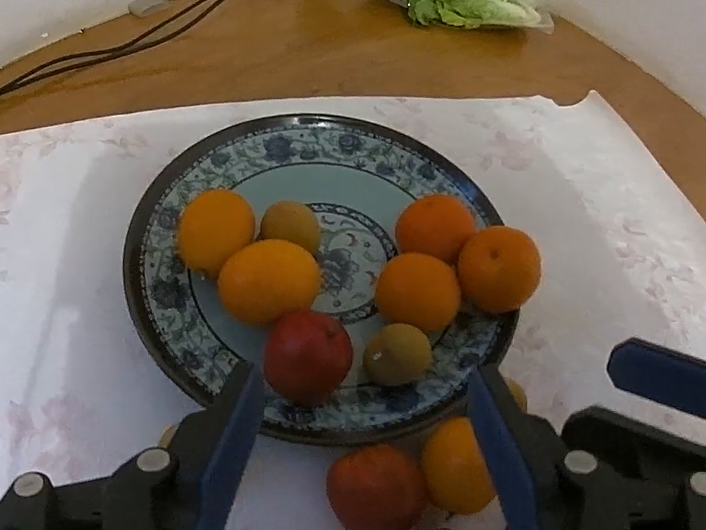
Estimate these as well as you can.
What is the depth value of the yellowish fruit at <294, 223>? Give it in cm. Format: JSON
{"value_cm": 18.1}

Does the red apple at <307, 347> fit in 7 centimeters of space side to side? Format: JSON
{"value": true}

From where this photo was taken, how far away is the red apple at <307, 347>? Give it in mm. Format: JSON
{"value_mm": 144}

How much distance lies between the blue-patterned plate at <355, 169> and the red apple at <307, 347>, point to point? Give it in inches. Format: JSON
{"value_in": 4.8}

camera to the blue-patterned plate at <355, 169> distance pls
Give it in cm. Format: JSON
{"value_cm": 23.8}

